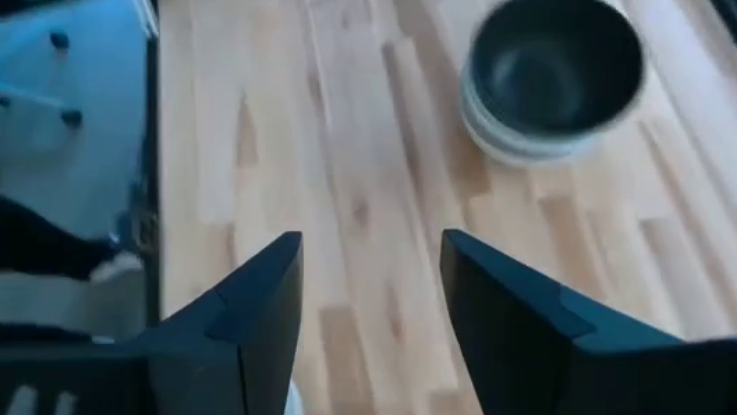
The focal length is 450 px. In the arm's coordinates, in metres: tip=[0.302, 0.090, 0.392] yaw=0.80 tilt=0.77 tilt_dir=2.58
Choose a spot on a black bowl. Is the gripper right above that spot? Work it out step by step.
Black bowl: at (556, 60)
Going straight down, the gripper lands at: (418, 334)
Offset right in the image ~ 0.159 m
Offset up in the image ~ 0.261 m
Image right, in the arm's axes = (cos(yaw), sin(yaw)) = (cos(0.80), sin(0.80)) = (0.697, 0.717)
Image up, in the arm's axes = (-sin(yaw), cos(yaw)) = (-0.717, 0.697)
Move = offset right * image right + offset up * image up = 0.159 * (0.697, 0.717) + 0.261 * (-0.717, 0.697) = (-0.076, 0.296) m
Goal = tip + move = (0.302, 0.090) + (-0.076, 0.296) = (0.226, 0.386) m
Length of the move = sqrt((-0.076)**2 + 0.296**2) = 0.306 m
Lined up (within 0.02 m)? 0.306 >= 0.02, so no
